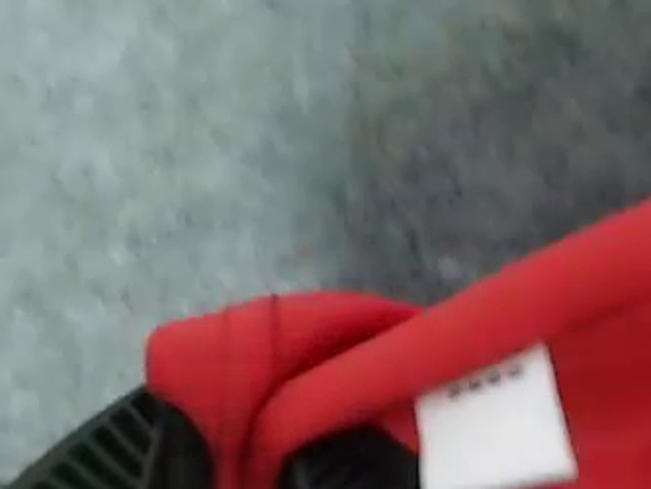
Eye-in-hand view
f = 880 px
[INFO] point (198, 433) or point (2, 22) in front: point (198, 433)
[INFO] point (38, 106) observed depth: 25.1 cm
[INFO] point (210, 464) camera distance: 12.0 cm
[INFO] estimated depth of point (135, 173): 24.1 cm
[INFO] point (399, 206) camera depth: 22.3 cm
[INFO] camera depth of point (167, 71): 24.3 cm
